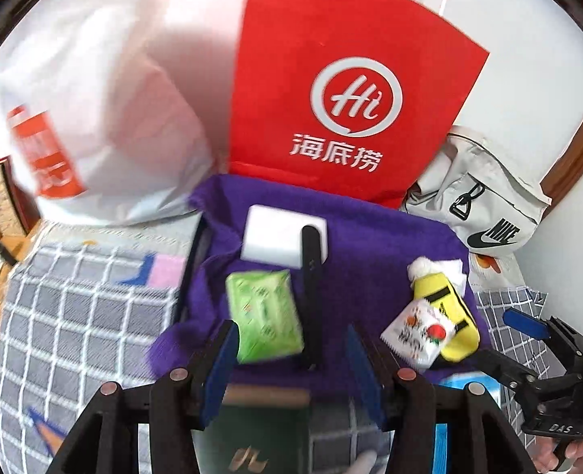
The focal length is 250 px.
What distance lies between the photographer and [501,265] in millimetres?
372

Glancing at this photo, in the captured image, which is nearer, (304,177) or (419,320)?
(419,320)

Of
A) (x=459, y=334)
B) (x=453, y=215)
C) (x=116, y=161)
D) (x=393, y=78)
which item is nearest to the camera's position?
(x=116, y=161)

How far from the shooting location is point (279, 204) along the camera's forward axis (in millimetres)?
279

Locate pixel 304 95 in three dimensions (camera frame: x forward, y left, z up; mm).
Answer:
(198, -11, 128)

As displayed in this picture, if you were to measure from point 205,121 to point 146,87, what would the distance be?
12.9cm

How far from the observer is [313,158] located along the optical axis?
255mm

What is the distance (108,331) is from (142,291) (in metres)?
0.053

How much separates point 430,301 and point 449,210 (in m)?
0.145

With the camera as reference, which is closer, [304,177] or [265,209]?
[265,209]

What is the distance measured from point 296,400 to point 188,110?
0.858ft

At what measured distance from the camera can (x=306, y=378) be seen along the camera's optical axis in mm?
187

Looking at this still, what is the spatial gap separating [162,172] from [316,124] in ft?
0.497

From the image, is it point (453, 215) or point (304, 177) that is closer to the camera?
point (304, 177)

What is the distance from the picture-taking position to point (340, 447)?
15.6 cm

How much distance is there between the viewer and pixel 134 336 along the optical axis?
17.6 cm

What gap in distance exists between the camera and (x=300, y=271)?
0.826ft

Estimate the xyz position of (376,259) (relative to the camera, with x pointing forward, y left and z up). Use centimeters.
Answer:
(28.5, -10.1, -2.5)

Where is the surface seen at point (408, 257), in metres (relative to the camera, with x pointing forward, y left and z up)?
(0.298, -0.153, -0.024)

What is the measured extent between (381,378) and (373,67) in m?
0.223

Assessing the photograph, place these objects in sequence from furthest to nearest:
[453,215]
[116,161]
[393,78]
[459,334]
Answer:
[453,215]
[459,334]
[393,78]
[116,161]

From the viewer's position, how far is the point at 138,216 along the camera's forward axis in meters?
0.219

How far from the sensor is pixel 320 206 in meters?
0.286
